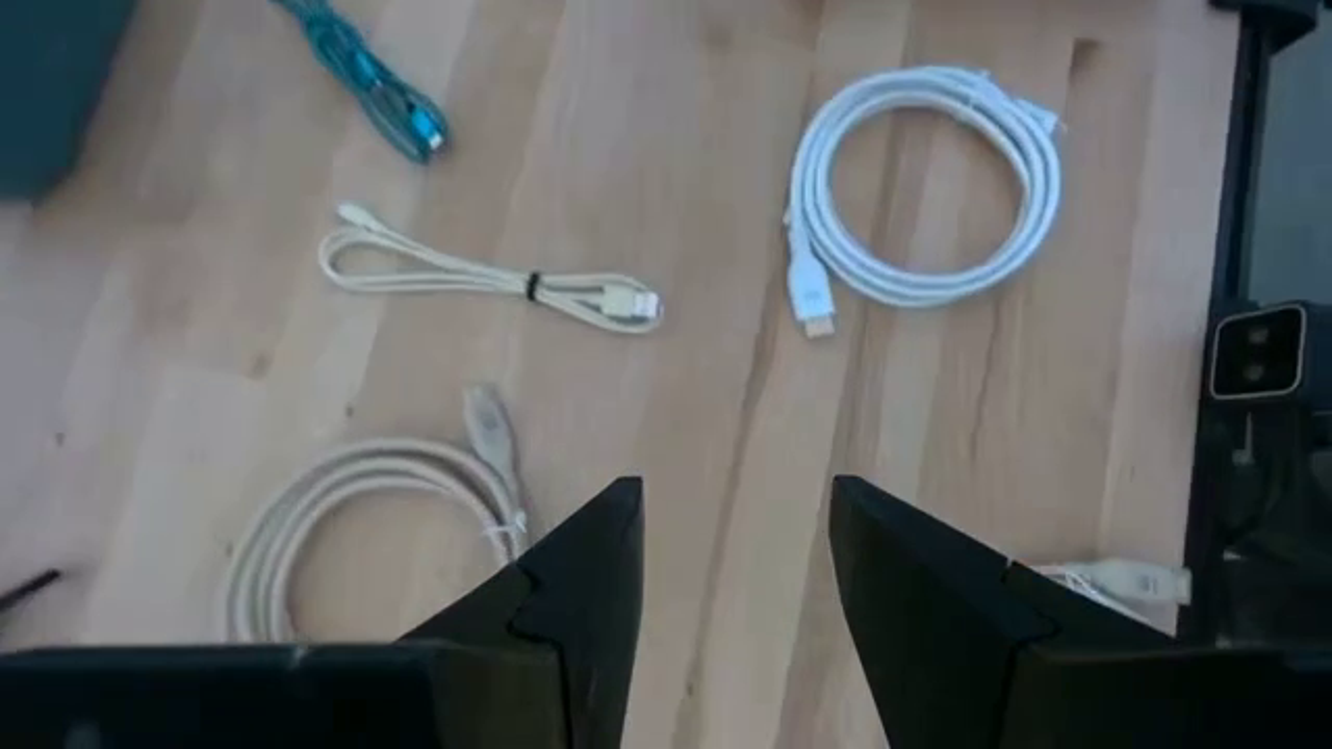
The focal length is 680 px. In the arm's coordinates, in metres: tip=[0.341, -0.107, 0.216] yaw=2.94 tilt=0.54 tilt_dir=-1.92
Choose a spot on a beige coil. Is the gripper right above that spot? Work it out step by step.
Beige coil: pixel (375, 529)
Spot straight below the gripper: (655, 503)
Gap right in the picture ≈ -0.134 m
Gap up in the picture ≈ -0.012 m
Picture right, in the arm's axes = (cos(yaw), sin(yaw)) = (cos(2.94), sin(2.94)) = (-0.980, 0.200)
Picture up, in the arm's axes = (-sin(yaw), cos(yaw)) = (-0.200, -0.980)
Move = gap right · picture right + gap up · picture up = -0.134 · (-0.980, 0.200) + (-0.012) · (-0.200, -0.980) = (0.134, -0.015) m
Goal = tip + move = (0.341, -0.107) + (0.134, -0.015) = (0.475, -0.122) m
Distance to move = √(0.134² + (-0.015)²) = 0.135 m
Lined up (within 0.02 m)? 0.135 ≥ 0.02, so no
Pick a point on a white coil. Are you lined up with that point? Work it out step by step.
White coil: pixel (929, 177)
Spot straight below the gripper: (655, 503)
Gap right in the picture ≈ 0.145 m
Gap up in the picture ≈ 0.170 m
Picture right, in the arm's axes = (cos(yaw), sin(yaw)) = (cos(2.94), sin(2.94)) = (-0.980, 0.200)
Picture up, in the arm's axes = (-sin(yaw), cos(yaw)) = (-0.200, -0.980)
Move = gap right · picture right + gap up · picture up = 0.145 · (-0.980, 0.200) + 0.170 · (-0.200, -0.980) = (-0.176, -0.138) m
Goal = tip + move = (0.341, -0.107) + (-0.176, -0.138) = (0.165, -0.245) m
Distance to move = √((-0.176)² + (-0.138)²) = 0.224 m
Lined up (within 0.02 m)? 0.224 ≥ 0.02, so no
